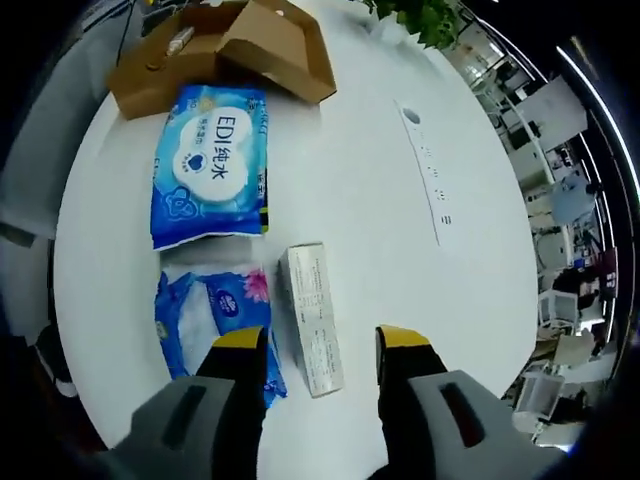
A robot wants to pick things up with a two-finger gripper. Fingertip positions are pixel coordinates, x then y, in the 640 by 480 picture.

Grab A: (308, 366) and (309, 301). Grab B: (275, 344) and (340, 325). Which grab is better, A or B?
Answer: B

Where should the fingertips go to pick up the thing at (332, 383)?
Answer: [[276, 324], [335, 313]]

